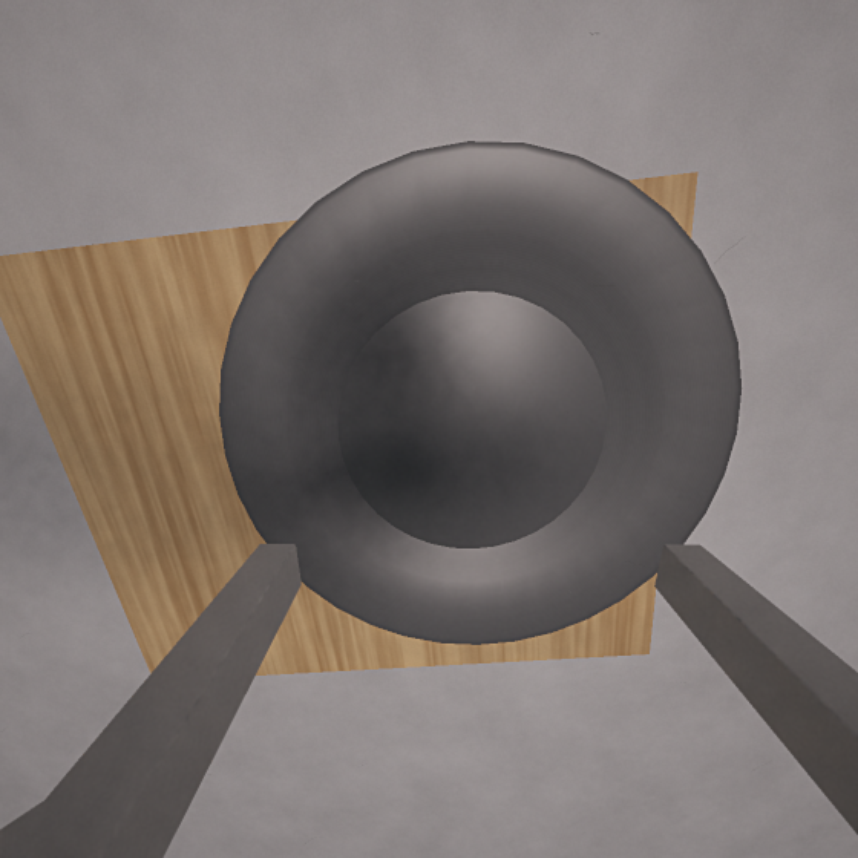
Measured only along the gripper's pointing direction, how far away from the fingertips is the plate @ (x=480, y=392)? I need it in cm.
10.9 centimetres or so.
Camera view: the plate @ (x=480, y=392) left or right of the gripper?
Right!
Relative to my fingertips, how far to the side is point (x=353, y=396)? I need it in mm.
Approximately 54 millimetres to the left.
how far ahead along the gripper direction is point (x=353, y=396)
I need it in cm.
Approximately 10.9 centimetres.
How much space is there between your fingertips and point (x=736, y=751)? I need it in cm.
Close to 35.1 centimetres.
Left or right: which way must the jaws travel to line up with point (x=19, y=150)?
Left, I think.
